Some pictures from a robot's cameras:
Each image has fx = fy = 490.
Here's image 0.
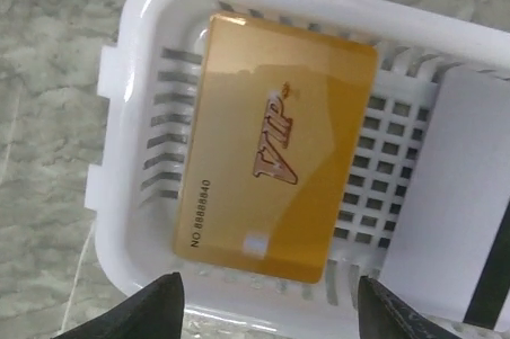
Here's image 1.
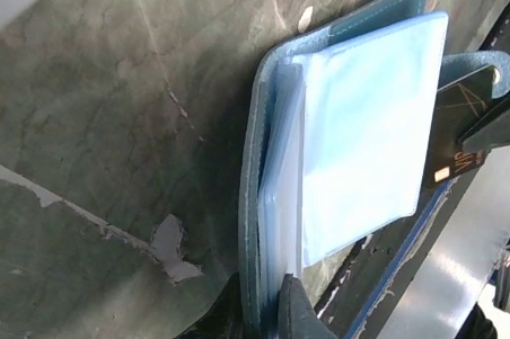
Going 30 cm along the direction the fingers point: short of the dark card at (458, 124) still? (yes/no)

No.

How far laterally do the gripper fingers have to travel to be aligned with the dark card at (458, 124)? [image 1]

Right 8.9 cm.

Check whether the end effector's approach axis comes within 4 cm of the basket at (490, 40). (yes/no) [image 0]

No.

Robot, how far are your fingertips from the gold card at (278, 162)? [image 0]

4.5 cm.

